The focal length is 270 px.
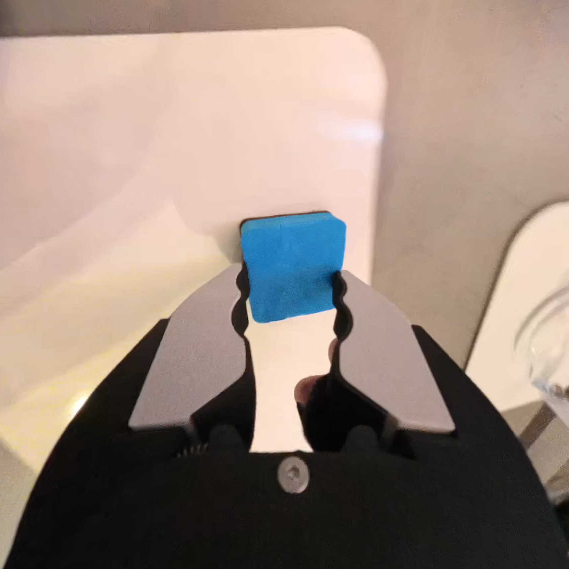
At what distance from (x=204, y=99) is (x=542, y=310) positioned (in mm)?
285

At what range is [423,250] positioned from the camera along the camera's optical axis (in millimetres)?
170

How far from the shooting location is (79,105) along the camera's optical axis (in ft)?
0.34

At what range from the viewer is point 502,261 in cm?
18.9

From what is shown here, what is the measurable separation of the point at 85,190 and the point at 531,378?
39.0 centimetres

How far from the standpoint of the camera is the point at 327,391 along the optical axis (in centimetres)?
8.5

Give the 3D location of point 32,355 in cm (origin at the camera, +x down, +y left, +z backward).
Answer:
(3.7, 12.9, -14.3)

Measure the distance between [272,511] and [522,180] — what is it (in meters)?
0.22

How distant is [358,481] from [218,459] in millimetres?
27

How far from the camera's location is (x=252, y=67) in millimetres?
110

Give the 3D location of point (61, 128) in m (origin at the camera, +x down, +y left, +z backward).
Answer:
(-0.059, 0.084, -0.107)

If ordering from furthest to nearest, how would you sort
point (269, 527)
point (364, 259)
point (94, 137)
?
point (364, 259), point (94, 137), point (269, 527)

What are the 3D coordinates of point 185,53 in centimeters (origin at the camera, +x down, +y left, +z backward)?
(-8.7, 3.7, -10.4)

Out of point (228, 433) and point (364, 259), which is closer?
point (228, 433)

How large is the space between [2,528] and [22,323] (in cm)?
17.7

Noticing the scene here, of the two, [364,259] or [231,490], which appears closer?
[231,490]

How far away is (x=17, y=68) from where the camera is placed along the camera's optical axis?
3.83 inches

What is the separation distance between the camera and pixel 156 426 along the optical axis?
6.1 centimetres

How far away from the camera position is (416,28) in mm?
116

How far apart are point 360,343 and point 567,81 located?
19.1 cm

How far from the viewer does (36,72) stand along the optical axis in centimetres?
9.9

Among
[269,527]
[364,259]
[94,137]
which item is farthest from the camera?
[364,259]
